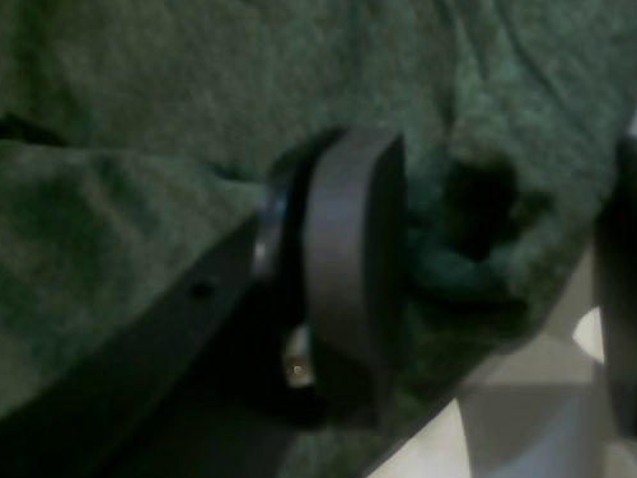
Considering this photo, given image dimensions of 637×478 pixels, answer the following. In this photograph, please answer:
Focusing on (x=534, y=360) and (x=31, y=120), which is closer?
(x=534, y=360)

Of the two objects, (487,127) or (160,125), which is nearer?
(487,127)

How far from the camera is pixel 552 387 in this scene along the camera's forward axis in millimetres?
120

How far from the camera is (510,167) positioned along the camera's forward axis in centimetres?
9.6

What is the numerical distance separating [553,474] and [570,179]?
0.06m

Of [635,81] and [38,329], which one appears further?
[38,329]

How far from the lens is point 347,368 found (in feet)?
0.28

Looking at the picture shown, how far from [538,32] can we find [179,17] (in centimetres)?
7.3

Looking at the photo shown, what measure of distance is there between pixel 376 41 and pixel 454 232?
0.118ft

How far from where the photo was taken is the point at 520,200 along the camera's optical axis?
0.10 metres

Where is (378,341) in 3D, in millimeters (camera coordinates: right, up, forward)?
(8, -13, 87)

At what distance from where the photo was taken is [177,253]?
143 millimetres

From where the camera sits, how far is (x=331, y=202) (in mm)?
84

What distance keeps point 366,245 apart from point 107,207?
0.257 feet

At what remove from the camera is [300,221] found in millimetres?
88

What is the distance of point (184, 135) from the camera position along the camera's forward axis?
14.6cm

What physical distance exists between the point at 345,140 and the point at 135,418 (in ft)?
0.15

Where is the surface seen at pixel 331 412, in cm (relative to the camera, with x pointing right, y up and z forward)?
(0.2, -2.2, 9.2)

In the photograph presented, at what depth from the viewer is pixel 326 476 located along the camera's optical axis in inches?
5.49

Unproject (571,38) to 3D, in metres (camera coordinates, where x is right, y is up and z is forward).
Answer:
(0.037, 0.029, 0.096)

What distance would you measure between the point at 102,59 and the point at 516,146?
0.10m
